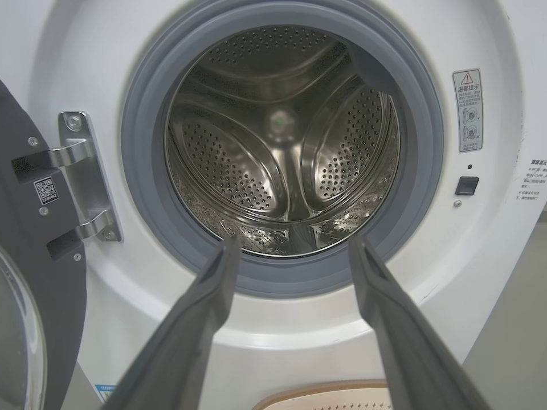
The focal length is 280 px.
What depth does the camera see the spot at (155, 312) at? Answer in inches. The depth is 15 inches.
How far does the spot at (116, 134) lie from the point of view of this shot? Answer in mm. Approximately 278 millimeters.
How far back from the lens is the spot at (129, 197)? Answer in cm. Its depth is about 31 centimeters.
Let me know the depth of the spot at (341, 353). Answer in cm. I'd estimate 40 centimeters.
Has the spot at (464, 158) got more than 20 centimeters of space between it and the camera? yes
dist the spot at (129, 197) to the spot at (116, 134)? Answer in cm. 7 centimeters or so.
